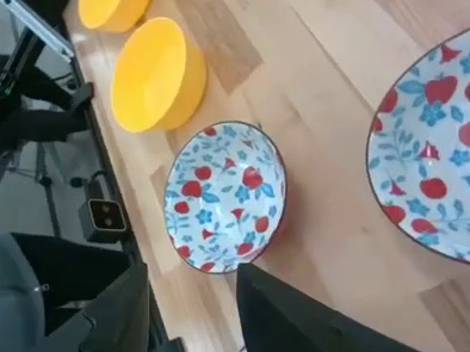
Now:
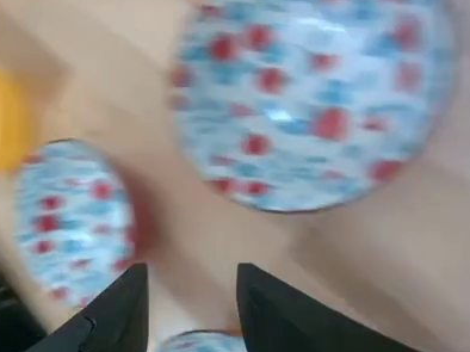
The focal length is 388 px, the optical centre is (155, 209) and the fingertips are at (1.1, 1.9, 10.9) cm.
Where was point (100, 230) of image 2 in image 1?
[237, 212]
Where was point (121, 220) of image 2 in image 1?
[260, 210]
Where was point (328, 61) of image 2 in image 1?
out of view
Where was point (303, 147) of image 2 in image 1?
out of view
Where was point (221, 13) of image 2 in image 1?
[456, 57]
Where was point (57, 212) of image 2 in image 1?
[205, 183]
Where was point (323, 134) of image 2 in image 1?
out of view
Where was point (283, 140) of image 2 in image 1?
[465, 192]
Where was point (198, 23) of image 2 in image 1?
[428, 60]
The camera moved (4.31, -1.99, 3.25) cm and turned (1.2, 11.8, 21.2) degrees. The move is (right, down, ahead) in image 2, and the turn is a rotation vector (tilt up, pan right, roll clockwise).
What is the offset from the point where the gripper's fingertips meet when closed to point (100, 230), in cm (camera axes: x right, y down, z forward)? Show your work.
Match in image 1: (237, 212)
Lens distortion: small
Corrected for the turn = (237, 212) rotated by (-1.2, -11.8, -21.2) degrees = (155, 205)
Parallax in x = 155 − 100 = 55 px
Pixels from centre = 155 − 155 = 0 px
Depth = (focal length × move right − pixels from centre × move ahead) ÷ parallax = (388 × 4.31 − 0 × 3.25) ÷ 55 = (1672.28 − 0) ÷ 55 = 1672.28 ÷ 55 = 30.4 cm
Right of the camera = (x − centre x) × depth ÷ focal length = (100 − 155) × 30.4 ÷ 388 = -4.3 cm
Down from the camera = (y − centre y) × depth ÷ focal length = (230 − 209) × 30.4 ÷ 388 = 1.6 cm
Offset = (right, down, depth) − fingertips = (-4.3, 1.6, 30.4) − (1.1, 1.9, 10.9) = (-5.4, -0.3, 19.5) cm
Between the fingers? no
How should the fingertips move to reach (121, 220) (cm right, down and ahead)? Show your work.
Match in image 1: (260, 210)
Lens distortion: small
Corrected for the turn = (260, 210) rotated by (-1.2, -11.8, -21.2) degrees = (174, 195)
Parallax in x = 174 − 121 = 53 px
Pixels from centre = 174 − 155 = 19 px
Depth = (focal length × move right − pixels from centre × move ahead) ÷ parallax = (388 × 4.31 − 19 × 3.25) ÷ 53 = (1672.28 − 61.75) ÷ 53 = 1610.53 ÷ 53 = 30.4 cm
Right of the camera = (x − centre x) × depth ÷ focal length = (121 − 155) × 30.4 ÷ 388 = -2.7 cm
Down from the camera = (y − centre y) × depth ÷ focal length = (220 − 209) × 30.4 ÷ 388 = 0.9 cm
Offset = (right, down, depth) − fingertips = (-2.7, 0.9, 30.4) − (1.1, 1.9, 10.9) = (-3.8, -1.0, 19.5) cm
Between the fingers? no
